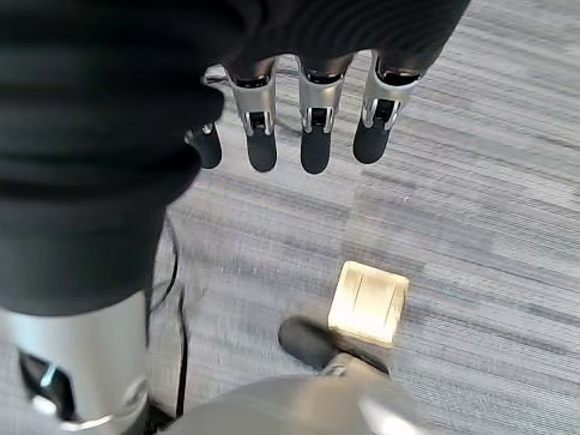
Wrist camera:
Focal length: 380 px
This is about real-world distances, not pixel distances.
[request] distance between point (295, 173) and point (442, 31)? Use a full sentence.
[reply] The direct distance between point (295, 173) and point (442, 31) works out to 62.3 cm.
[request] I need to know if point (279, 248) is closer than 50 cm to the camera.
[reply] No
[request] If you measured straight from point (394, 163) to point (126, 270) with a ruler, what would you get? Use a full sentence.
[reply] Between point (394, 163) and point (126, 270), the distance is 71.8 cm.
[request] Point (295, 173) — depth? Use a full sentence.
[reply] The estimated depth of point (295, 173) from the camera is 70.8 cm.
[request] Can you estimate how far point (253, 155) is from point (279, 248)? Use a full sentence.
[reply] distance from point (279, 248) to point (253, 155) is roughly 51.0 cm
